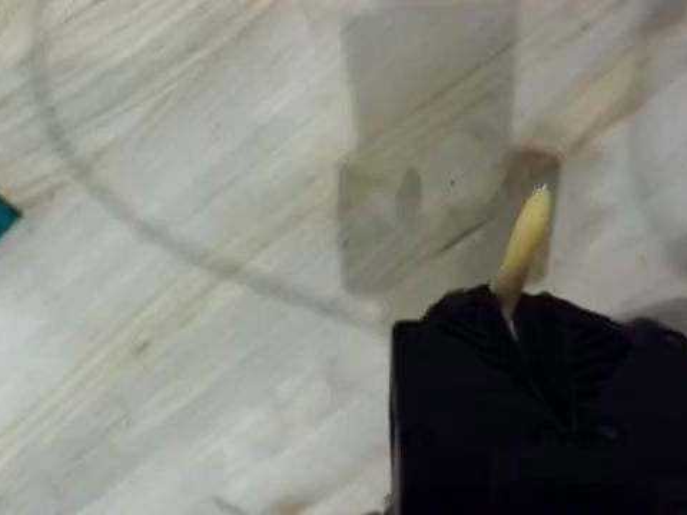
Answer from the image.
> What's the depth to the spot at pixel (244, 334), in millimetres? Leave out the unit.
280
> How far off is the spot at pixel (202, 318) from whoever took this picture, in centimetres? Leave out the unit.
27.6
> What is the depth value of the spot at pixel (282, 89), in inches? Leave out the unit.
9.2
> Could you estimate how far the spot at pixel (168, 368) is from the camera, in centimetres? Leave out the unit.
28.7
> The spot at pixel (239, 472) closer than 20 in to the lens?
yes
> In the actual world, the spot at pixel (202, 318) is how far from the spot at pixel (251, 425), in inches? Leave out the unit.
2.9
